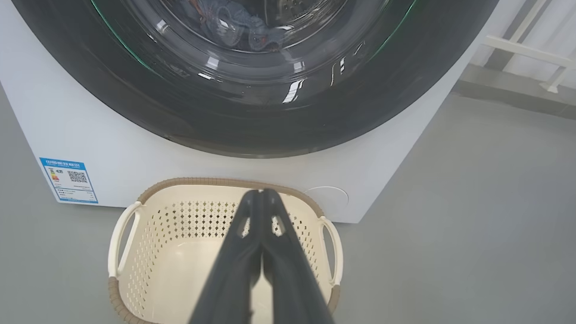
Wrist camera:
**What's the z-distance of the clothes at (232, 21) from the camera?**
35.1 cm.

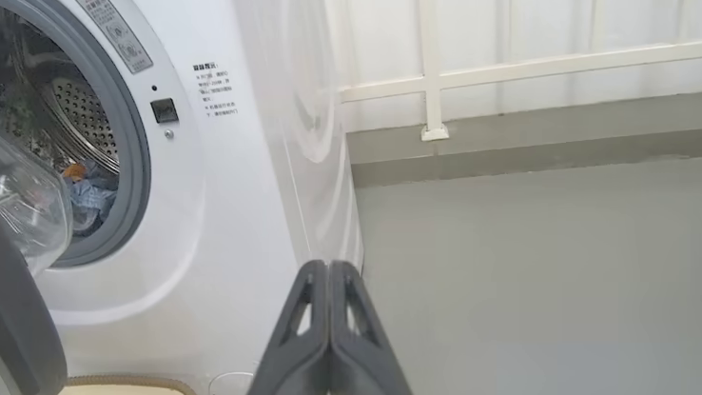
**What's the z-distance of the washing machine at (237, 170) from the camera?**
41.6 cm.

